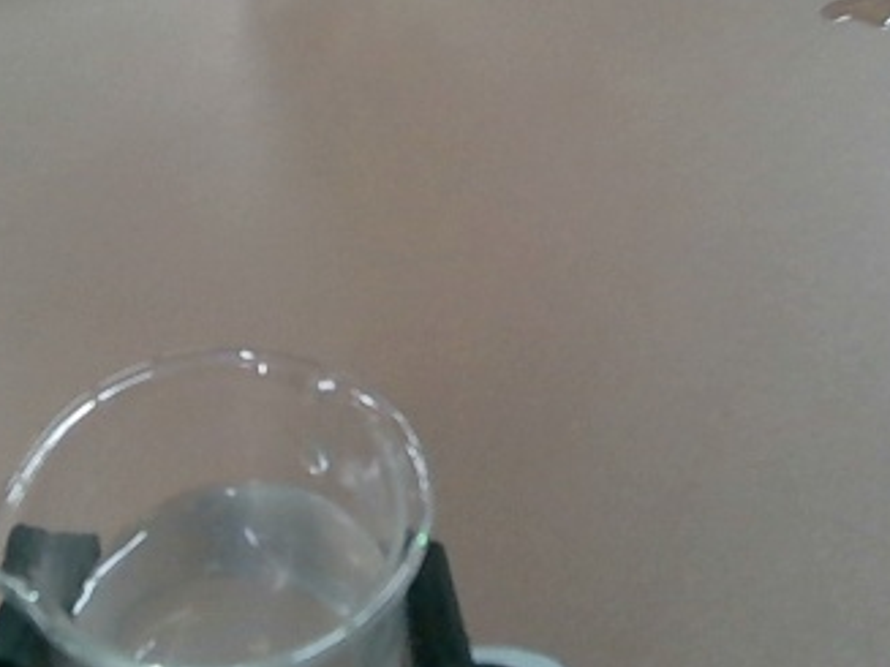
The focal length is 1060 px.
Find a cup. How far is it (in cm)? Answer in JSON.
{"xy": [210, 534], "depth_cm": 17.3}
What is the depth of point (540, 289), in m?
0.322
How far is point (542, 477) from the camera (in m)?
0.263
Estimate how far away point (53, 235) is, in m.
0.382
